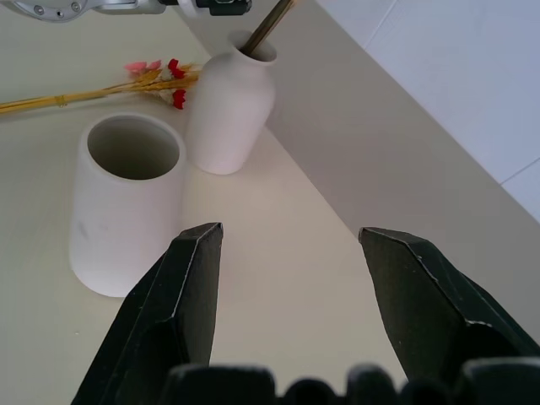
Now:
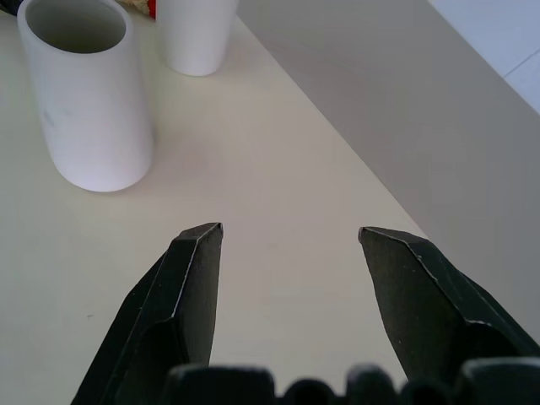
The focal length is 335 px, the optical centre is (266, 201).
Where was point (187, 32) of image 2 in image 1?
[218, 137]
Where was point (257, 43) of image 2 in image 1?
[277, 144]
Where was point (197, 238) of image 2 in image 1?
on the gripper
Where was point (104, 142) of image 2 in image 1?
[133, 252]
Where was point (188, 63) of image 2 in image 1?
[214, 163]
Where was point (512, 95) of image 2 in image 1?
[511, 201]
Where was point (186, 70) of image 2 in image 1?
[210, 169]
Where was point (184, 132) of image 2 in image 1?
hidden
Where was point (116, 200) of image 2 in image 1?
hidden
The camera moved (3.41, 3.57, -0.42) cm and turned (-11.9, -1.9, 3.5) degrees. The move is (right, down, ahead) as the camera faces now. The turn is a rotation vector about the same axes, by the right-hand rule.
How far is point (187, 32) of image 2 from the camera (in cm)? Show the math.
Match in image 1: (218, 137)
Lens distortion: small
Corrected for the turn = (218, 137) rotated by (11.9, 1.9, -3.5) degrees = (220, 64)
Disparity in x = 220 - 187 = 33 px
Pixels from centre = 220 - 266 = -46 px
Depth = (focal length * move right - pixels from centre * move ahead) / disparity = (335 * 3.41 - (-46) * (-0.42)) / 33 = (1142.35 - 19.32) / 33 = 1123.03 / 33 = 34.0 cm
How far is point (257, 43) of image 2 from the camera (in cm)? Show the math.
Match in image 1: (277, 144)
Lens distortion: small
Corrected for the turn = (277, 144) rotated by (11.9, 1.9, -3.5) degrees = (283, 68)
Disparity in x = 283 - 257 = 26 px
Pixels from centre = 283 - 266 = 17 px
Depth = (focal length * move right - pixels from centre * move ahead) / disparity = (335 * 3.41 - 17 * (-0.42)) / 26 = (1142.35 - (-7.14)) / 26 = 1149.49 / 26 = 44.2 cm
